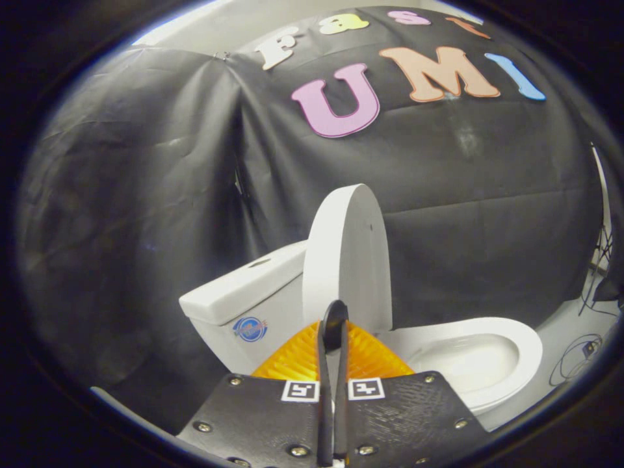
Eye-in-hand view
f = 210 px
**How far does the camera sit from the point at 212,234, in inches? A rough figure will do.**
23 inches.

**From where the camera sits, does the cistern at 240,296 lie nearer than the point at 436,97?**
Yes.

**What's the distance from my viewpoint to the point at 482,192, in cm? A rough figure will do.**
47 centimetres.

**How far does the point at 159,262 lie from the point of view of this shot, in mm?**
465 millimetres.

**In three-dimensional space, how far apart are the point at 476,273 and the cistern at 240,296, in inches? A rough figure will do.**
26 inches.

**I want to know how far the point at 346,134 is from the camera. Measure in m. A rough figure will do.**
0.67 metres.

